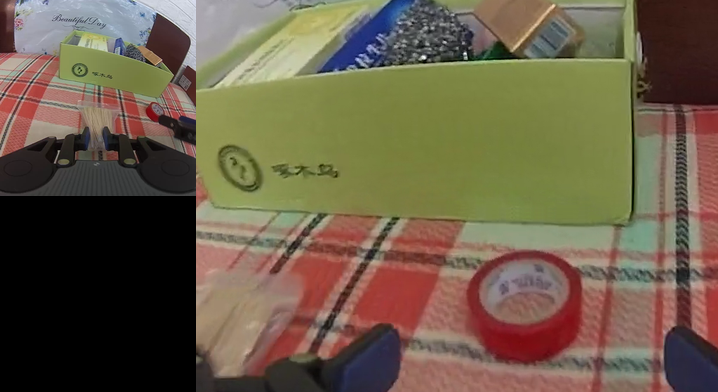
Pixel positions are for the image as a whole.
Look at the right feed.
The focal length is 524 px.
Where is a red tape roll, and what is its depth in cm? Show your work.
Location: (526, 306)
Edge pixels: (467, 307), (581, 307)
Size in the image = 581 - 467 = 114 px
Physical size ≈ 4.5 cm
Distance = focal length · physical size / size in the image = 524 · 4.5 / 114 = 20.7 cm
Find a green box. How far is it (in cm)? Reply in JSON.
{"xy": [417, 144], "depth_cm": 24.9}
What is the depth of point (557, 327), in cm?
19.7
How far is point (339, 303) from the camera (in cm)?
23.1
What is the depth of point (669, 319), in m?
0.209
